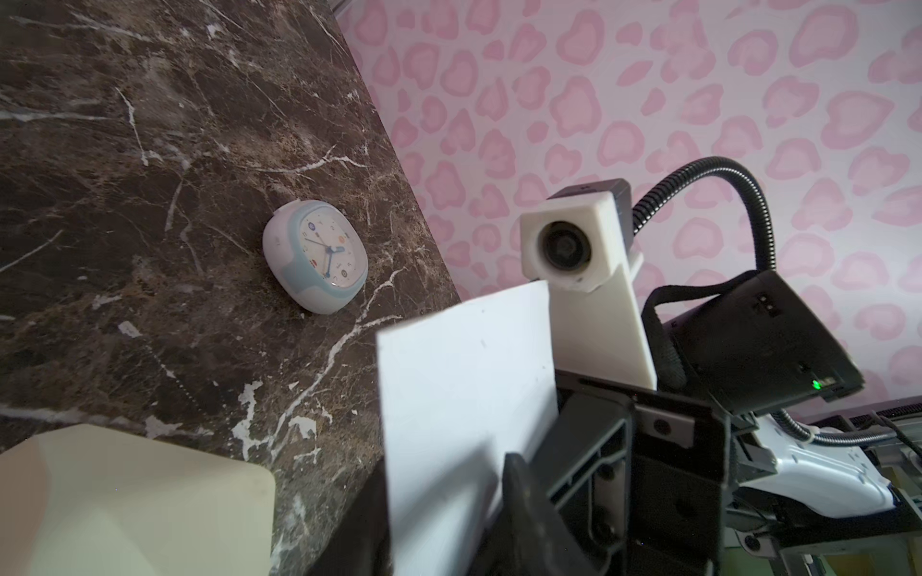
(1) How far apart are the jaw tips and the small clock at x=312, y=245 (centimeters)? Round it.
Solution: 25 centimeters
